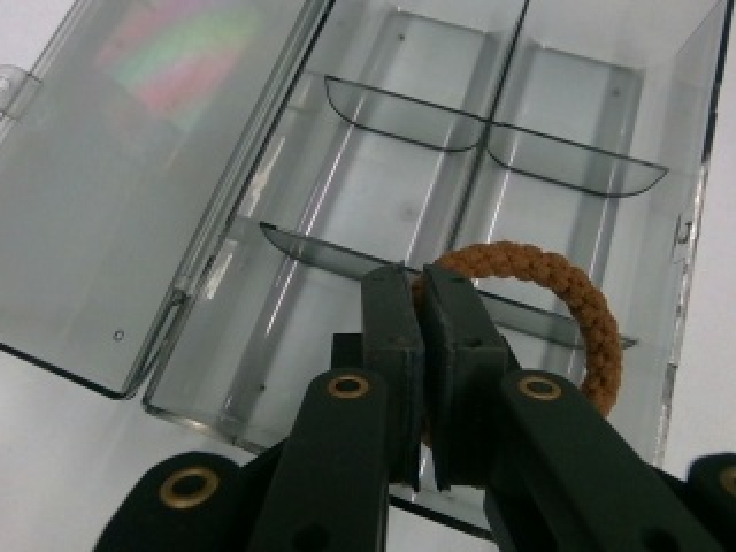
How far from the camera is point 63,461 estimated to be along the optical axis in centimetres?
16.5

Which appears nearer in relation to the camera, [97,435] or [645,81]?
[97,435]

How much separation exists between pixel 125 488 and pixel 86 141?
135 millimetres

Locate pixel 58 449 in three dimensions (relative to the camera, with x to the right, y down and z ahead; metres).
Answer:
(-0.104, 0.058, 0.166)

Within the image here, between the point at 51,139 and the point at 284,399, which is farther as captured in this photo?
the point at 51,139

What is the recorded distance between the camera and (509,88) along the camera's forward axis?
0.659 feet

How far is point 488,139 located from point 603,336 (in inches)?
4.06

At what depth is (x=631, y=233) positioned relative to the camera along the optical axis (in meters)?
0.18

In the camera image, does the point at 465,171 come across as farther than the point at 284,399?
Yes

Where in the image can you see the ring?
[583, 304]

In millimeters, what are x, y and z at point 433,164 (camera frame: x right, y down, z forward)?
(25, -42, 190)

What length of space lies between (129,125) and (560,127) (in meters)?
0.17

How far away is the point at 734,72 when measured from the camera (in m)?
0.20

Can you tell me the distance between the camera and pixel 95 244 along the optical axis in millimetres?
188

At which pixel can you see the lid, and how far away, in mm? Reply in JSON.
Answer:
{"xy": [111, 196], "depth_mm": 194}

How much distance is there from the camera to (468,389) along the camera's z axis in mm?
75

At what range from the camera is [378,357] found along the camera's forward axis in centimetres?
7.7

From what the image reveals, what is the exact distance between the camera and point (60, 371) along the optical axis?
16.1cm

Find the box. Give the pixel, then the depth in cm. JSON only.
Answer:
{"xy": [571, 127], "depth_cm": 19.6}

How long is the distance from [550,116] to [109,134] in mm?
178
